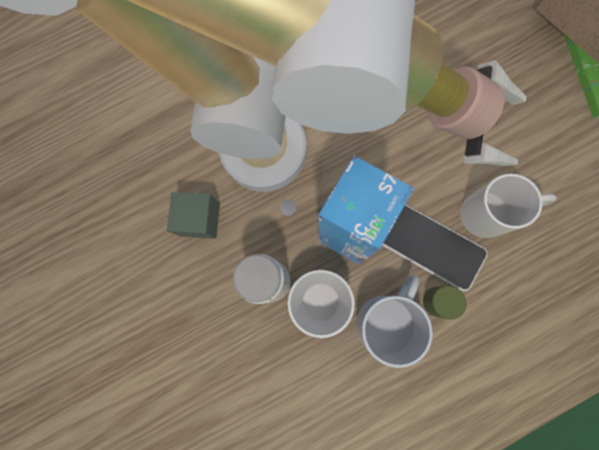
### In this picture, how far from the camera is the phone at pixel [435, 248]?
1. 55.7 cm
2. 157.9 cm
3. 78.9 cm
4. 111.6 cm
1. 55.7 cm

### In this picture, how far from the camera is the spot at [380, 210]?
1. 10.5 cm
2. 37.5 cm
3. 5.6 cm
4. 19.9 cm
2. 37.5 cm

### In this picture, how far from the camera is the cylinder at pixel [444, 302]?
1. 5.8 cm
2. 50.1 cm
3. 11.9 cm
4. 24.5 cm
2. 50.1 cm

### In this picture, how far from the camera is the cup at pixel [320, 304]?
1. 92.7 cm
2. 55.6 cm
2. 55.6 cm

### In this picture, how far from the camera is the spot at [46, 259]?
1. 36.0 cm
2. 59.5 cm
2. 59.5 cm

